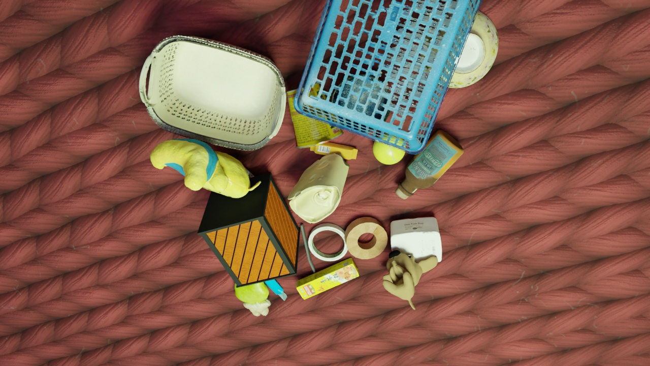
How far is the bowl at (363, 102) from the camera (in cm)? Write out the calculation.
Endpoints: (361, 69), (362, 135)
True span ≈ 12.8 cm
Apparent span = √((362 − 361)² + (135 − 69)²) = 66 px
Focal length ≈ 470 px
Depth = focal length × true span / apparent span = 470 × 12.8 / 66 = 91.2 cm
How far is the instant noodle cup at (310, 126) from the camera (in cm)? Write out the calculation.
Endpoints: (296, 89), (308, 147)
True span ≈ 11.8 cm
Apparent span = √((308 − 296)² + (147 − 89)²) = 59 px
Depth = focal length × true span / apparent span = 470 × 11.8 / 59 = 94.0 cm
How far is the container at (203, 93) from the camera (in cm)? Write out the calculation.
Endpoints: (140, 72), (284, 112)
True span ≈ 28.1 cm
Apparent span = √((284 − 140)² + (112 − 72)²) = 149 px
Depth = focal length × true span / apparent span = 470 × 28.1 / 149 = 88.6 cm
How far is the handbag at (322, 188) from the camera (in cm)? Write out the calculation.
Endpoints: (341, 155), (301, 218)
True span ≈ 15.3 cm
Apparent span = √((341 − 301)² + (218 − 155)²) = 75 px
Depth = focal length × true span / apparent span = 470 × 15.3 / 75 = 95.9 cm
